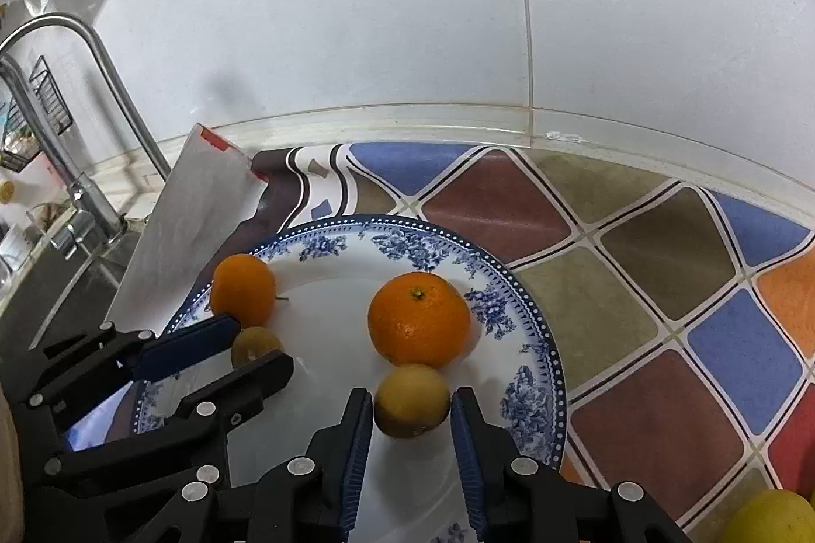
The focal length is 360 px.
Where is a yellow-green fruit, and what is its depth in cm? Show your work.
Location: (411, 404)
Edge pixels: (375, 400), (449, 400)
Size in the image = 449 - 375 = 74 px
Actual size ~ 2.4 cm
Depth = focal length * actual size / size in the image = 360 * 2.4 / 74 = 11.7 cm
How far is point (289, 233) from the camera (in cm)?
21.6
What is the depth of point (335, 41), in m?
0.179
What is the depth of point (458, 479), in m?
0.121
